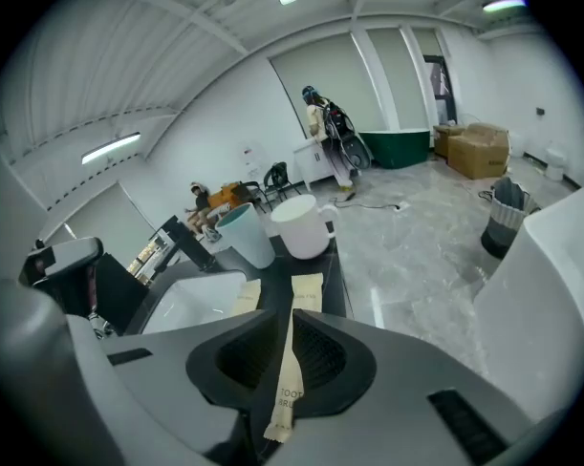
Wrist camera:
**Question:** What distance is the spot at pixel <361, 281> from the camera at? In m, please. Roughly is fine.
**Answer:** Around 0.9 meters

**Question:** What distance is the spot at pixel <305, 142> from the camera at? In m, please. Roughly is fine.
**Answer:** Around 2.2 meters

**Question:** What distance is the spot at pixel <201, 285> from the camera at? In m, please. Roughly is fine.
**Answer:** Around 0.4 meters

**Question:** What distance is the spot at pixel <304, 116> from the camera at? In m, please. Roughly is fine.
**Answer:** Around 2.3 meters

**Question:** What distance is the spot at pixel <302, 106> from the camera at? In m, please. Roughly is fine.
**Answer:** Around 2.2 meters

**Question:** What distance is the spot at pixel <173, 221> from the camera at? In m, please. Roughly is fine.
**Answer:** Around 0.3 meters

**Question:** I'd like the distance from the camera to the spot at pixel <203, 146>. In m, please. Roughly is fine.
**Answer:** Around 2.6 meters

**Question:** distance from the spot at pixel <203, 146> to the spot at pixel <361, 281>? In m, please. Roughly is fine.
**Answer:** Around 3.8 meters

